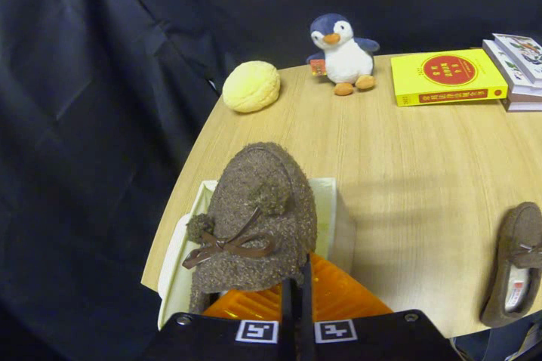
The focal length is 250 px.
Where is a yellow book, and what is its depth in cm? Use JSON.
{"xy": [447, 78], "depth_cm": 46.1}
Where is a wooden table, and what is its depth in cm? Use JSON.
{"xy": [423, 175], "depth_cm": 40.8}
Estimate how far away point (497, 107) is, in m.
0.422
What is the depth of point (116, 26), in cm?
66.9
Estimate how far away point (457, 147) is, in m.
0.413
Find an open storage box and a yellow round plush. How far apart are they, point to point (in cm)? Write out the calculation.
Open storage box: pixel (326, 205), depth ≈ 25.2 cm
Yellow round plush: pixel (250, 87), depth ≈ 60.5 cm
Difference across the image ≈ 29.8 cm
Depth difference = 60.5 − 25.2 = 35.3 cm
Total distance = √(difference across the image² + depth difference²) = √(29.8² + 35.3²) = 46.2 cm
